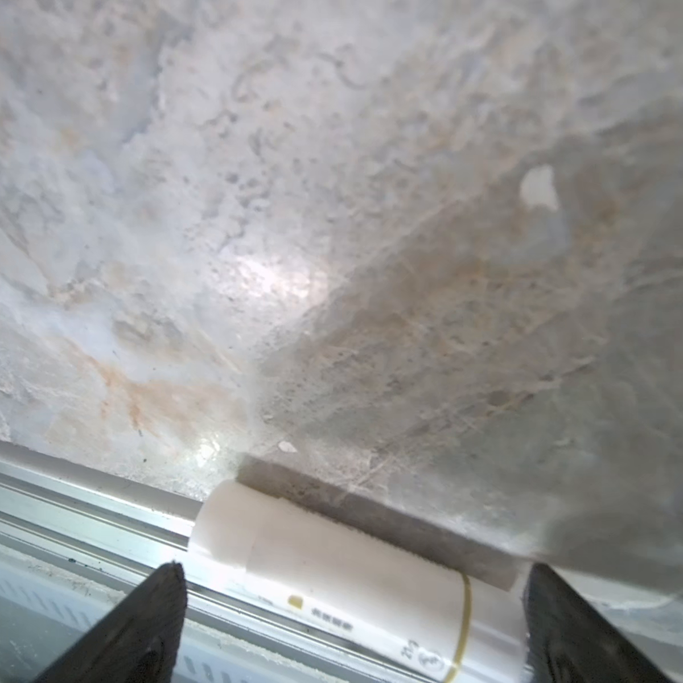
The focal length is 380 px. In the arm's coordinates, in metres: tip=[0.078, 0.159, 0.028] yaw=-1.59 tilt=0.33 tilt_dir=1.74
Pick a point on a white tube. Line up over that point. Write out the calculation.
White tube: at (287, 558)
Going straight down, the gripper lands at: (350, 559)
Error right in the picture ~ -0.017 m
Error up in the picture ~ -0.002 m
Picture right, in the arm's axes = (cos(yaw), sin(yaw)) = (cos(-1.59), sin(-1.59)) = (-0.019, -1.000)
Picture up, in the arm's axes = (-sin(yaw), cos(yaw)) = (1.000, -0.019)
Move = error right * picture right + error up * picture up = -0.017 * (-0.019, -1.000) + (-0.002) * (1.000, -0.019) = (-0.002, 0.017) m
Goal = tip + move = (0.078, 0.159) + (-0.002, 0.017) = (0.076, 0.176) m
Length of the move = sqrt((-0.002)**2 + 0.017**2) = 0.017 m
Lined up to begin with (within 0.02 m)? 0.017 < 0.02, so yes
